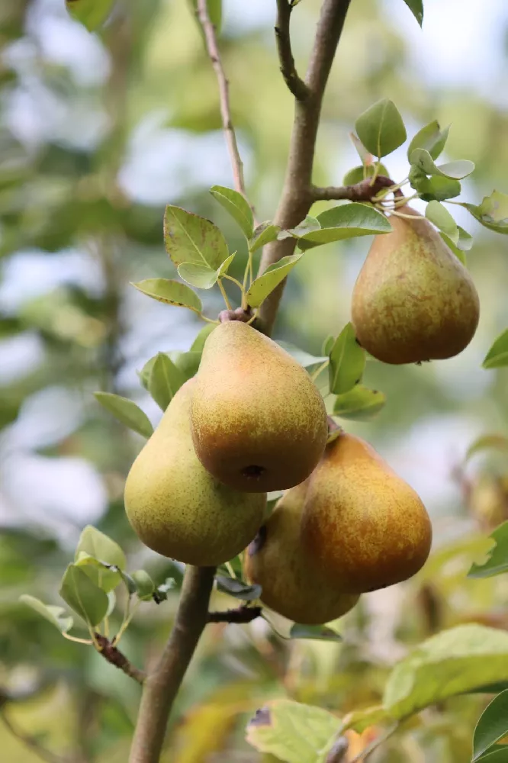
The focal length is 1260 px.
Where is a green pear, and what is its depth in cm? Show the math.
Pixel: (186, 496)
Endpoints: (154, 432), (221, 563)
Size in the image = √((221 − 154)² + (563 − 432)²) = 147 px
True size ≈ 7.3 cm
Distance = focal length × true size ÷ size in the image = 1260 × 7.3 ÷ 147 = 62.6 cm
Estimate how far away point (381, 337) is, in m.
0.669
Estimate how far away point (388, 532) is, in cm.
64.0
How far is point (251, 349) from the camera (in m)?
0.612
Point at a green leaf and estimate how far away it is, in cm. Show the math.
Pixel: (345, 224)
Endpoints: (298, 239), (384, 215)
Size in the image = √((384 − 298)² + (239 − 215)²) = 89 px
True size ≈ 4.4 cm
Distance = focal length × true size ÷ size in the image = 1260 × 4.4 ÷ 89 = 62.3 cm
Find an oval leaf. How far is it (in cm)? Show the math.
Pixel: (345, 362)
Endpoints: (341, 394), (350, 323)
Size in the image = √((350 − 341)² + (394 − 323)²) = 72 px
True size ≈ 3.9 cm
Distance = focal length × true size ÷ size in the image = 1260 × 3.9 ÷ 72 = 68.2 cm
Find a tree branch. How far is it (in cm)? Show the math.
Pixel: (118, 658)
Endpoints: (94, 635), (143, 681)
Size in the image = √((143 − 94)² + (681 − 635)²) = 67 px
True size ≈ 3.7 cm
Distance = focal length × true size ÷ size in the image = 1260 × 3.7 ÷ 67 = 69.6 cm
